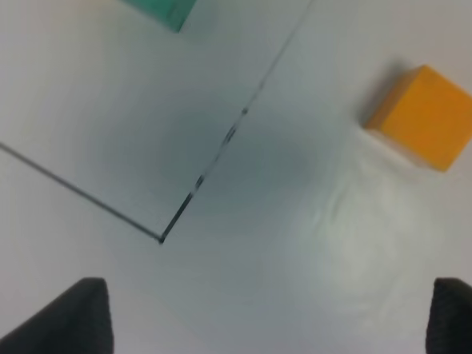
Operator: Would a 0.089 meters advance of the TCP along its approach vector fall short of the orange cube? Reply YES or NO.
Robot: YES.
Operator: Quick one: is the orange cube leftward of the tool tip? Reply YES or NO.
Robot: NO.
